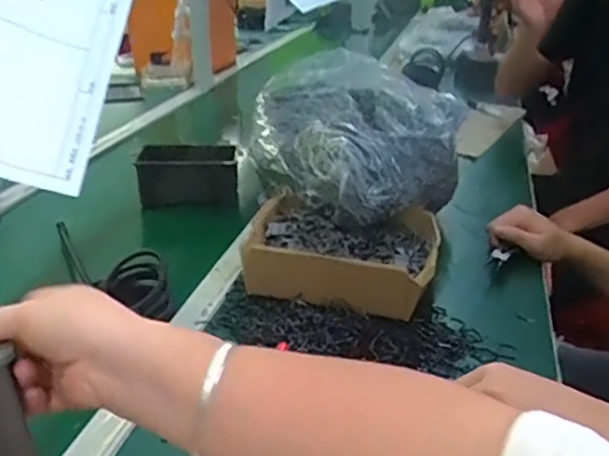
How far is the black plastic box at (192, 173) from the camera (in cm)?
109.6
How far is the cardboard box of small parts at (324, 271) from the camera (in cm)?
86.9
